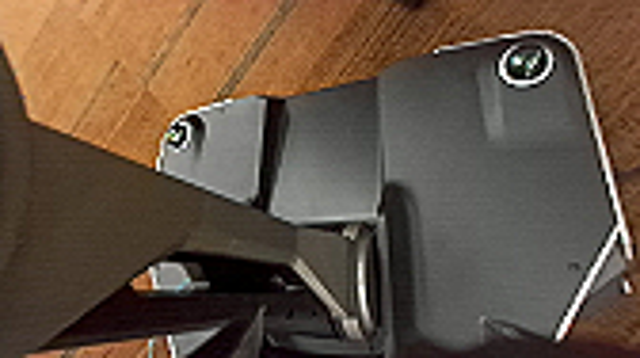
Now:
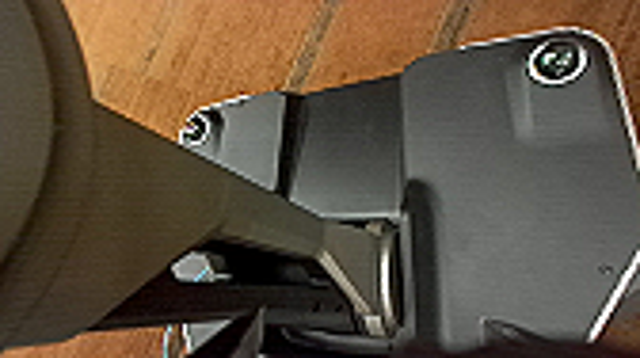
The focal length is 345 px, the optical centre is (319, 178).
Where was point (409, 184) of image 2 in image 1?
[386, 188]
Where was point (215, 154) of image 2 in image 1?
[196, 161]
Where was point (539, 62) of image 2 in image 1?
[508, 65]
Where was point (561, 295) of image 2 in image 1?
[533, 292]
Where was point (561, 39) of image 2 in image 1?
[529, 43]
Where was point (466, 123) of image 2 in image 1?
[441, 126]
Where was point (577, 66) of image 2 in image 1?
[543, 69]
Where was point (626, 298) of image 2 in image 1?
[592, 295]
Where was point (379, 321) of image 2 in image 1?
[356, 325]
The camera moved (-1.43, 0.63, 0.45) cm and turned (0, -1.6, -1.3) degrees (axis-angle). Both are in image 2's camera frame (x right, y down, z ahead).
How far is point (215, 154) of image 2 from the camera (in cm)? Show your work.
In image 1: (196, 161)
Lens distortion: small
Corrected for the turn = (196, 161) rotated by (0, 1.6, 1.3) degrees = (207, 159)
Shift in x = 207 − 215 = -8 px, too small to triangulate
Depth by eye ≈ 58.6 cm
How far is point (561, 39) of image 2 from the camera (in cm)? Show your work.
In image 1: (529, 43)
Lens distortion: small
Corrected for the turn = (529, 43) rotated by (0, 1.6, 1.3) degrees = (546, 46)
Shift in x = 546 − 561 = -15 px
Pixels from centre = 546 − 319 = 227 px
Depth = (focal length × move right − pixels from centre × move ahead) / shift = (345 × (-1.43) − 227 × 0.45) / (-15) = (-493.35 − 102.15) / (-15) = -595.5 / (-15) = 39.7 cm
